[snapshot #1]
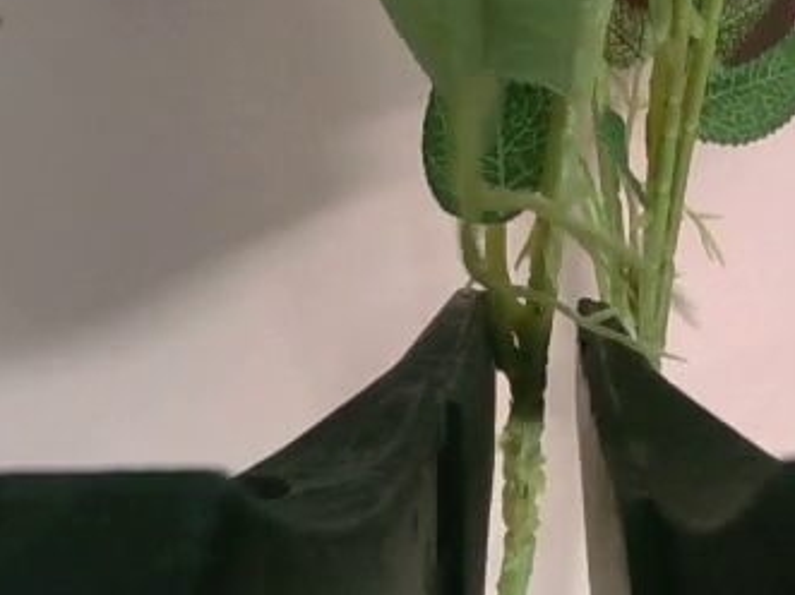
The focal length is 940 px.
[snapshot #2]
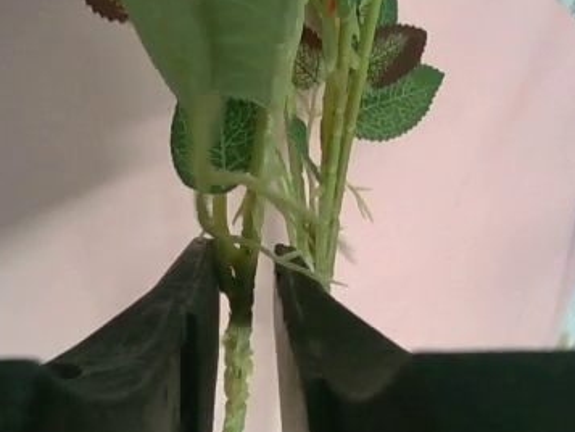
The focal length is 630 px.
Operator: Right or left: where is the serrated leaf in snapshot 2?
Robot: right
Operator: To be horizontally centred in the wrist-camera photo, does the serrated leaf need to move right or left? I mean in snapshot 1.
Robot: left
